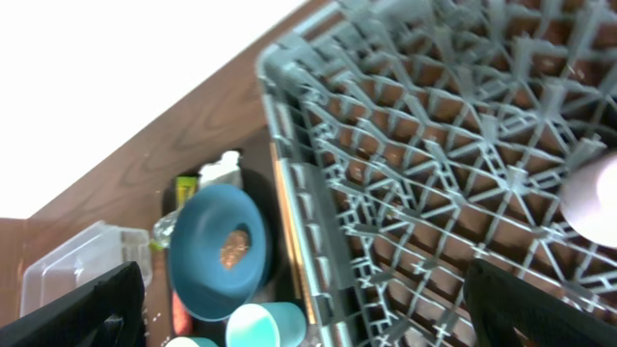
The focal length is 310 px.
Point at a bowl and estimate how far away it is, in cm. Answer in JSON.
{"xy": [215, 289], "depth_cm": 50.9}
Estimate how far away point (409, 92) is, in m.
0.399
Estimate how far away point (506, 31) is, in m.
0.350
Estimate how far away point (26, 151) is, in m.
0.709
